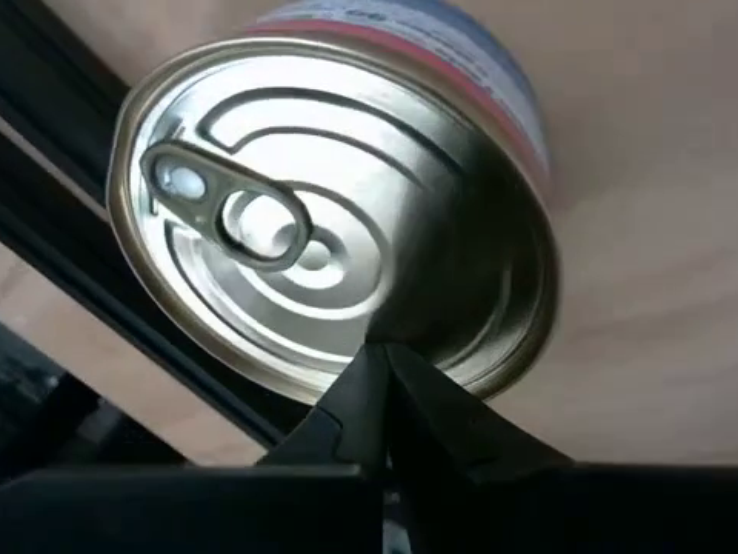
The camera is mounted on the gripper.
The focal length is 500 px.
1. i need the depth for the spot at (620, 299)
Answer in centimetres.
12.0cm
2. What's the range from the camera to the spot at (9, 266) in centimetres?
18.7cm
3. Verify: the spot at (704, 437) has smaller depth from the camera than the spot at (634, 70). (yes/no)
no
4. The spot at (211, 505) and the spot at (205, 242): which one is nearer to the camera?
the spot at (211, 505)
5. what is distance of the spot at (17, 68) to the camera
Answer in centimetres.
11.8cm
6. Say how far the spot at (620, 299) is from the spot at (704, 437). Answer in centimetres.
6.1cm
